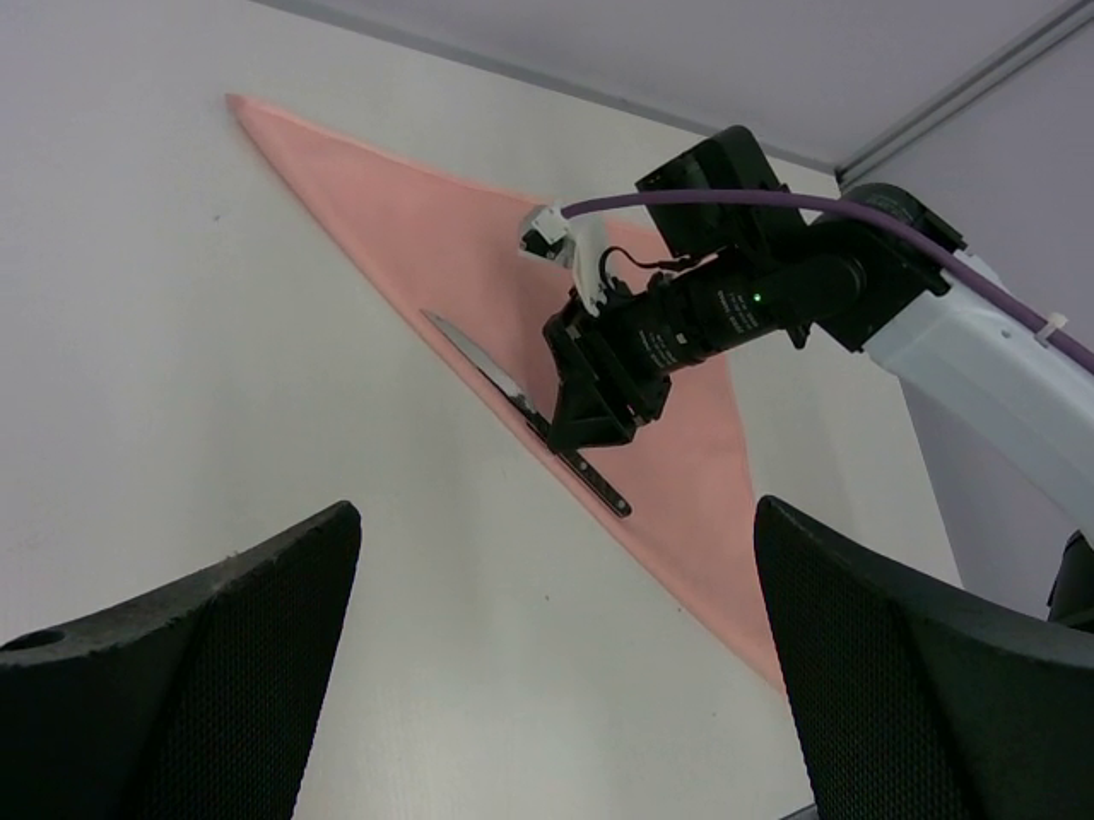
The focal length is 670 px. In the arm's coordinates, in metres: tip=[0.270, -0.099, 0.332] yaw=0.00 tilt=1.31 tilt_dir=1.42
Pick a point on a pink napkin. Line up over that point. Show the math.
Pink napkin: at (431, 238)
Where the gripper would land: (291, 617)
Gap right in the picture ≈ 0.067 m
Gap up in the picture ≈ 0.303 m
Picture right, in the arm's axes = (cos(yaw), sin(yaw)) = (cos(0.00), sin(0.00)) = (1.000, 0.000)
Picture up, in the arm's axes = (-sin(yaw), cos(yaw)) = (0.000, 1.000)
Move = gap right · picture right + gap up · picture up = 0.067 · (1.000, 0.000) + 0.303 · (0.000, 1.000) = (0.067, 0.303) m
Goal = tip + move = (0.270, -0.099) + (0.067, 0.303) = (0.337, 0.204) m
Distance to move = √(0.067² + 0.303²) = 0.310 m
Lined up before moving (within 0.02 m)? 0.310 ≥ 0.02, so no
